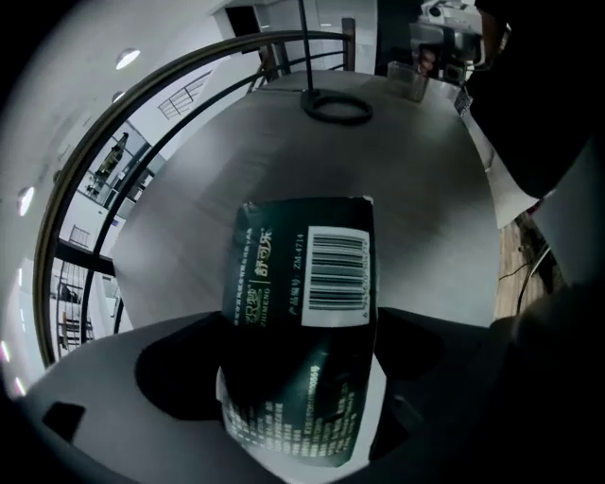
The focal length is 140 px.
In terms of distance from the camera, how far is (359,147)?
0.192 metres

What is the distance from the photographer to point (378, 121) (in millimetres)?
211

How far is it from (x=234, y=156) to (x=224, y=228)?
160 millimetres

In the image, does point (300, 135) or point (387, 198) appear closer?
point (387, 198)

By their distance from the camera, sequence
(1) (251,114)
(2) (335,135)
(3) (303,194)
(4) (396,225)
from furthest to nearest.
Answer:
1. (1) (251,114)
2. (2) (335,135)
3. (3) (303,194)
4. (4) (396,225)

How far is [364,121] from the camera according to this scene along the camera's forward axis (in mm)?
216

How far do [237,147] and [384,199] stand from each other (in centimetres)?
28.7

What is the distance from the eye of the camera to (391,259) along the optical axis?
138 mm

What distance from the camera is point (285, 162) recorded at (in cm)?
20.5

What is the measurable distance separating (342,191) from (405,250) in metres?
0.103

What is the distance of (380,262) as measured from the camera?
13.8 cm

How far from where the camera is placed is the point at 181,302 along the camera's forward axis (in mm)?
160

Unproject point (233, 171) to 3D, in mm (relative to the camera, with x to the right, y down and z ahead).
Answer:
(-114, -128, 220)

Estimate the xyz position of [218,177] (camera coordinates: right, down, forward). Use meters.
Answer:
(-0.146, -0.122, 0.224)

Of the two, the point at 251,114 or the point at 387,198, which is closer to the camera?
the point at 387,198

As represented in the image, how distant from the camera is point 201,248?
179 mm

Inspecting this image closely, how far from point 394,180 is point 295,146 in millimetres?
166

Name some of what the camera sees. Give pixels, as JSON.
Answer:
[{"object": "packet", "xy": [303, 254]}]
